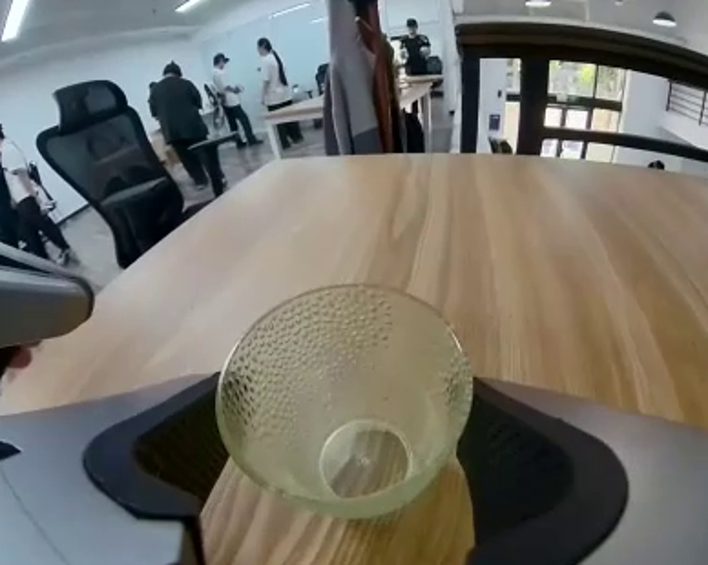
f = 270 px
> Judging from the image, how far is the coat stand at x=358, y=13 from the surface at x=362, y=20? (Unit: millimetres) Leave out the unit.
28
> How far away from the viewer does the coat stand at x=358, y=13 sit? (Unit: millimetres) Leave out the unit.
561
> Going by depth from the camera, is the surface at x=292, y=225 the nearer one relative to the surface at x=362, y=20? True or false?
True
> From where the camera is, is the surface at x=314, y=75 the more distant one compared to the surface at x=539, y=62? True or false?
True
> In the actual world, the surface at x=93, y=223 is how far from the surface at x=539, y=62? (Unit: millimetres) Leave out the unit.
4690
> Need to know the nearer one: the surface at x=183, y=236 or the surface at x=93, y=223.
surface at x=183, y=236
